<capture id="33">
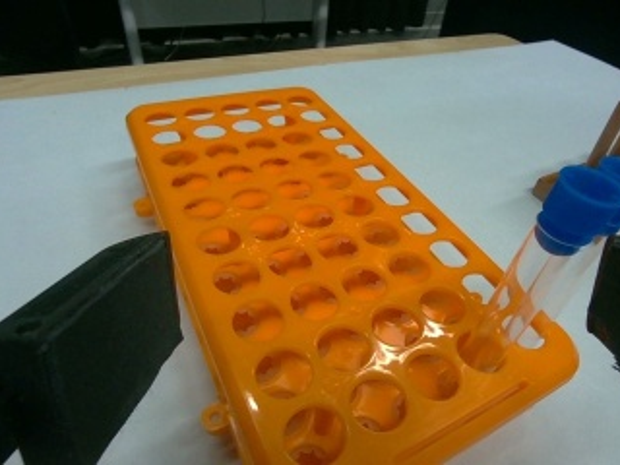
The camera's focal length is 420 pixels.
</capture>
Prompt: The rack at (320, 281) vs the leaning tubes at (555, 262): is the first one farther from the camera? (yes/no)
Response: Yes

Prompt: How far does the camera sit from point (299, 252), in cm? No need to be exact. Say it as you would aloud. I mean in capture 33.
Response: Eighteen centimetres

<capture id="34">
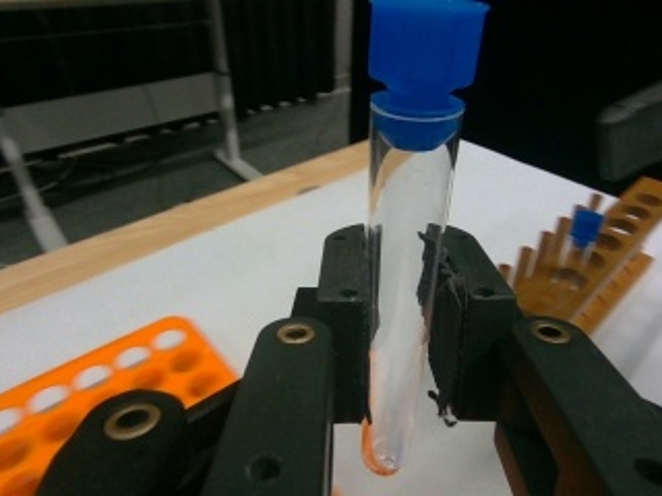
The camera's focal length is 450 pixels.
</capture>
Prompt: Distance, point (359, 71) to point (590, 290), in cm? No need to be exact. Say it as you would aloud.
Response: One hundred forty-four centimetres

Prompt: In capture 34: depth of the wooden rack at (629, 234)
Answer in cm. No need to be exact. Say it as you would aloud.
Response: Thirty-one centimetres

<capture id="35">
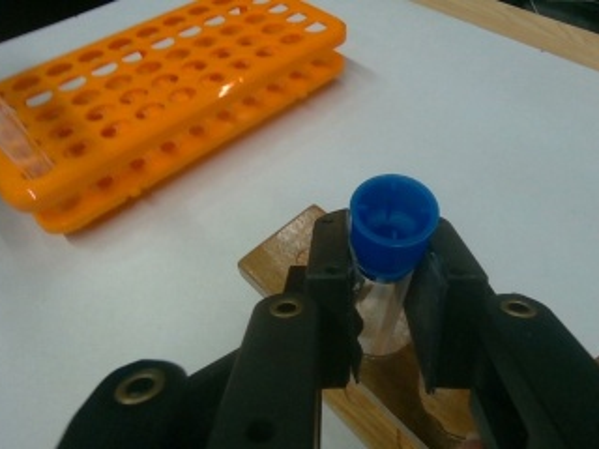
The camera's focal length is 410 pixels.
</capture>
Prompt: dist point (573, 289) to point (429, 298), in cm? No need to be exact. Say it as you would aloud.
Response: Seventeen centimetres

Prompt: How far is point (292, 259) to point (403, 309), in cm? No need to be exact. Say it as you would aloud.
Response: Five centimetres

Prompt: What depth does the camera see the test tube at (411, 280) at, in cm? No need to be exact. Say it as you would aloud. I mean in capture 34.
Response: Seven centimetres

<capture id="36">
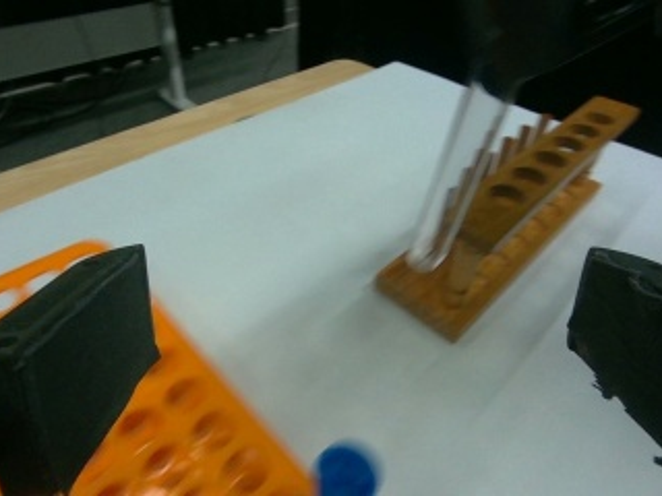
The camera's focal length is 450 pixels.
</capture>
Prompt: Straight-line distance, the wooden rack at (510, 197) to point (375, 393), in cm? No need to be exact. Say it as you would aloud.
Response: Fourteen centimetres

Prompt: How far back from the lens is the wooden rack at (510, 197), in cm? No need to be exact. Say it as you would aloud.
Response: Twenty-seven centimetres

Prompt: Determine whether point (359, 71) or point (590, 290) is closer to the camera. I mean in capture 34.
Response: Point (590, 290)

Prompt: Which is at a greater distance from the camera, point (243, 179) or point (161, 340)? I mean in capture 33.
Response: Point (243, 179)

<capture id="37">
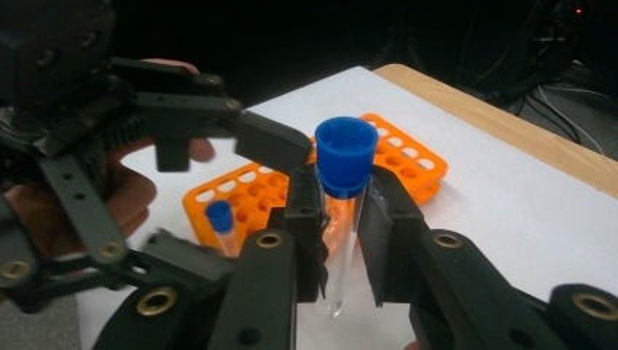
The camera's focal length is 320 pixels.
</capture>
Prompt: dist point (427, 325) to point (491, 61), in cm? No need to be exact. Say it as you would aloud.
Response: One hundred fifty-seven centimetres

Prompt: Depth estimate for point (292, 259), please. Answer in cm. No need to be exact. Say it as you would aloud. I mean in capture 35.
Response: Thirteen centimetres

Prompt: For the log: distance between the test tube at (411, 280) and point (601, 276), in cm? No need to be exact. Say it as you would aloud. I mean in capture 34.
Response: Twenty-six centimetres

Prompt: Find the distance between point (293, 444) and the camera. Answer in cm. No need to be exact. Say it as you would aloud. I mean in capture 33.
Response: Thirteen centimetres

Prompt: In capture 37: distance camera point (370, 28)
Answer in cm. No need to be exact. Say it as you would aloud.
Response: One hundred forty-six centimetres

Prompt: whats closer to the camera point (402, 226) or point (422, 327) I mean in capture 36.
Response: Point (422, 327)

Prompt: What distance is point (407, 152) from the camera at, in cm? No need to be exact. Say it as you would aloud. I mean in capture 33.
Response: Thirty-four centimetres

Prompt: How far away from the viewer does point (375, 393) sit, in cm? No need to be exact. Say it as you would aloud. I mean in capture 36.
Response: Twenty-six centimetres

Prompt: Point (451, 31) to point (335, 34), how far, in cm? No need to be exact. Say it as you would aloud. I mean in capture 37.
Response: Fifty centimetres

